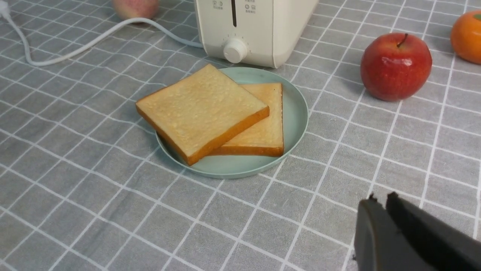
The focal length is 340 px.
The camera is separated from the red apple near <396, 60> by 15 inches.
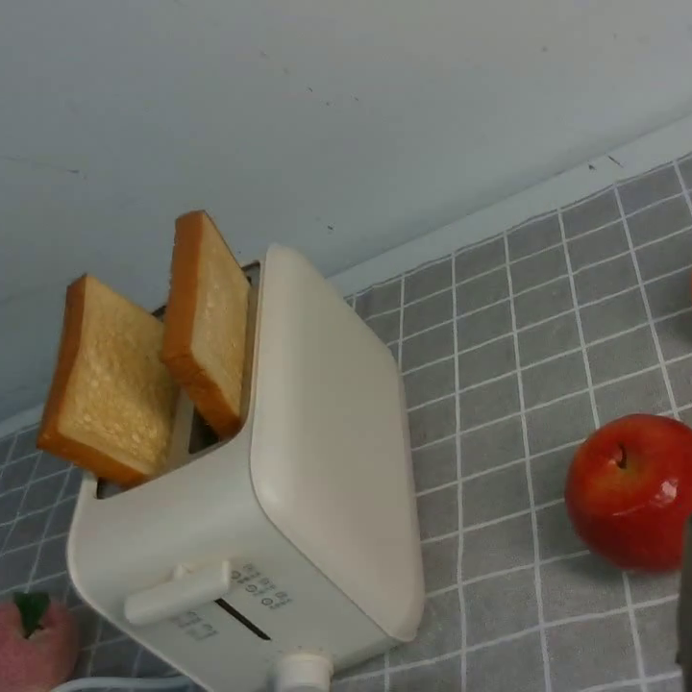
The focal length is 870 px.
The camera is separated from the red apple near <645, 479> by 16 inches.
